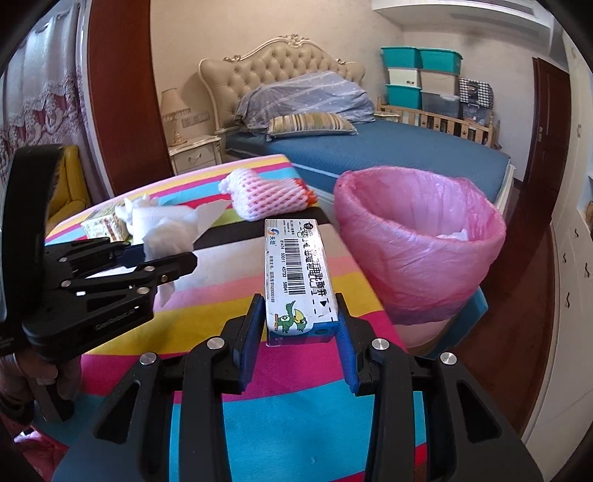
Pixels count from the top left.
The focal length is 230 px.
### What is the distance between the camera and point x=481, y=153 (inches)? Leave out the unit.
43.6

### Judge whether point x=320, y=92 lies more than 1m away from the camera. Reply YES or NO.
YES

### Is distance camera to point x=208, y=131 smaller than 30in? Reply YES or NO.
NO

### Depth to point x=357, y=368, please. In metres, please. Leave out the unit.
0.069

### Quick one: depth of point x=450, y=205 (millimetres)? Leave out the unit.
329

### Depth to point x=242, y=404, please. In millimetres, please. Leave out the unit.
116

